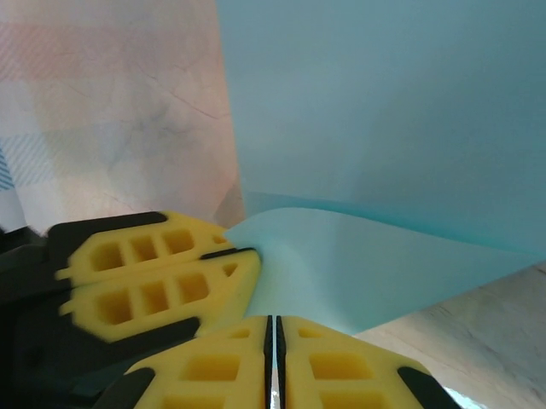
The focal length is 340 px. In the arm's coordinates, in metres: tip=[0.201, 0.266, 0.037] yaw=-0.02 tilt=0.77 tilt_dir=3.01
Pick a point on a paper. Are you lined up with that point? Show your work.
Paper: at (347, 273)
Going straight down, the gripper lands at: (325, 293)
Offset right in the picture ≈ 0.007 m
Offset up in the picture ≈ 0.010 m
Picture right, in the arm's axes = (cos(yaw), sin(yaw)) = (cos(-0.02), sin(-0.02)) = (1.000, -0.020)
Picture up, in the arm's axes = (-sin(yaw), cos(yaw)) = (0.020, 1.000)
Move = offset right × picture right + offset up × picture up = 0.007 × (1.000, -0.020) + 0.010 × (0.020, 1.000) = (0.007, 0.010) m
Goal = tip + move = (0.201, 0.266) + (0.007, 0.010) = (0.208, 0.276) m
Distance to move = √(0.007² + 0.010²) = 0.012 m
Lined up (within 0.02 m)? 0.012 < 0.02, so yes
